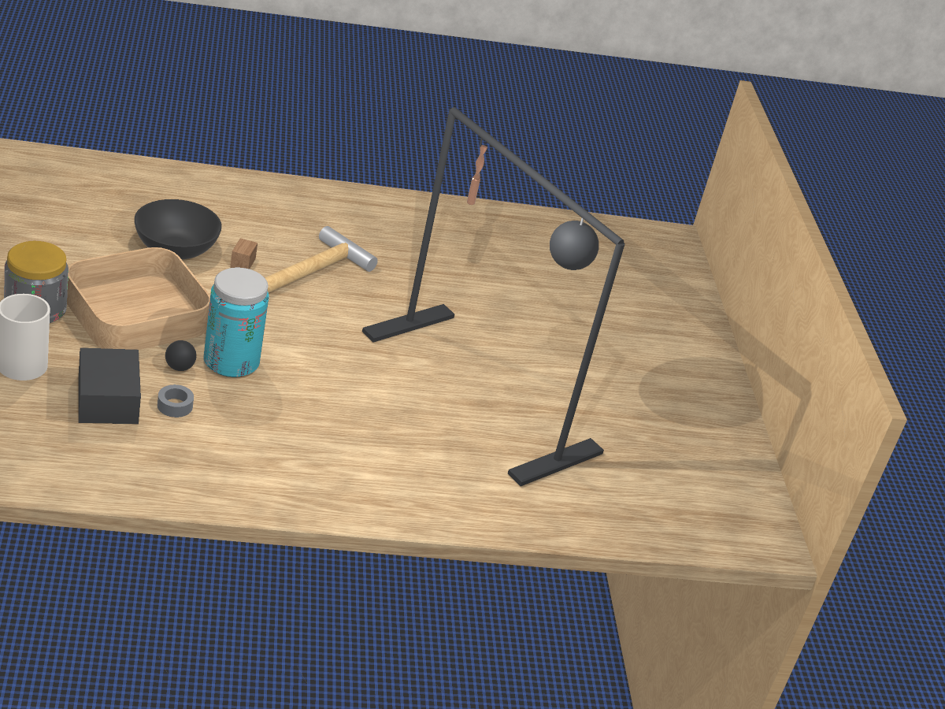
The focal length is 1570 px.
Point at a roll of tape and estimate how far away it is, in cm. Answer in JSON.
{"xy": [175, 407], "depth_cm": 218.4}
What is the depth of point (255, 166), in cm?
426.2
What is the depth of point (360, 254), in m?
2.568
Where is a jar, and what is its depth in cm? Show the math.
Location: (236, 322)
Edge pixels: (229, 376), (243, 268)
Size in pixels = sqrt((243 - 229)**2 + (376 - 268)**2) = 109 px
True size ~ 15.8 cm
Distance from the camera = focal length * true size / size in pixels = 1570 * 15.8 / 109 = 227.6 cm
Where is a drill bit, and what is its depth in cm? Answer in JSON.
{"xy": [476, 176], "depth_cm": 224.8}
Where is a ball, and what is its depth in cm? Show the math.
Location: (574, 245)
Edge pixels: (574, 220), (574, 269)
Size in pixels = 269 - 220 = 49 px
True size ~ 6.5 cm
Distance from the camera = focal length * true size / size in pixels = 1570 * 6.5 / 49 = 208.3 cm
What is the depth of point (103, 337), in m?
2.270
